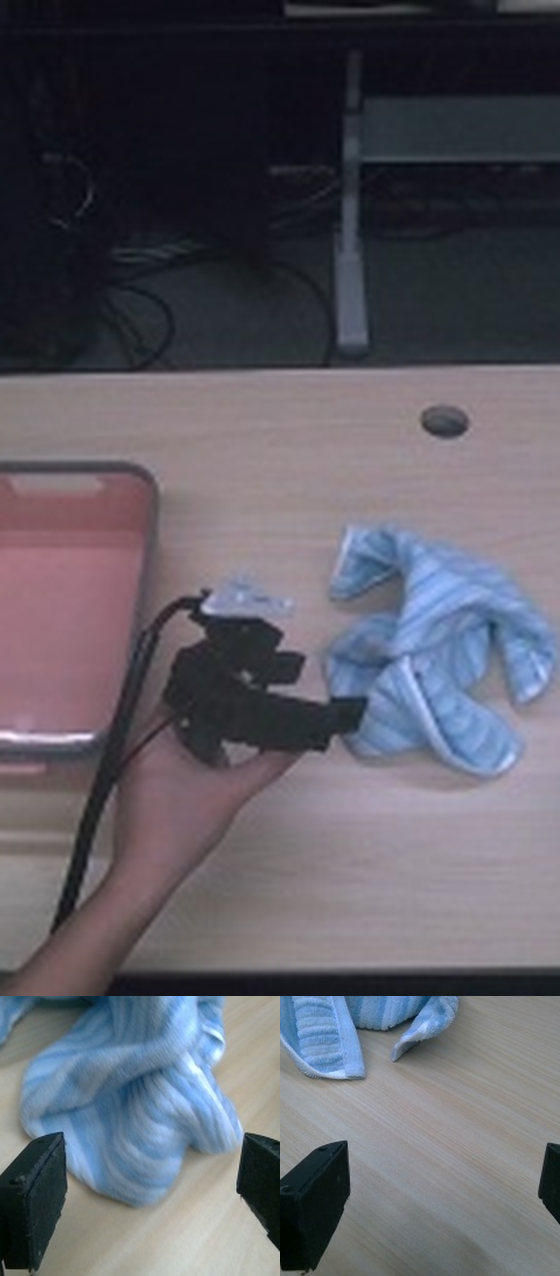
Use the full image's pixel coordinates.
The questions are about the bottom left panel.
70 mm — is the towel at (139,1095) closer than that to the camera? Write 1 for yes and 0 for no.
0
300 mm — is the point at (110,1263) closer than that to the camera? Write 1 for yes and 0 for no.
1
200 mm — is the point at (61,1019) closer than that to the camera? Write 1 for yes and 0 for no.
0
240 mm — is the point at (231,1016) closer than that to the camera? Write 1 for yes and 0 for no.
0
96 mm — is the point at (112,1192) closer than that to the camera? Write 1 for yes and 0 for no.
0
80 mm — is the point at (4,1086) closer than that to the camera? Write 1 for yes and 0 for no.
0
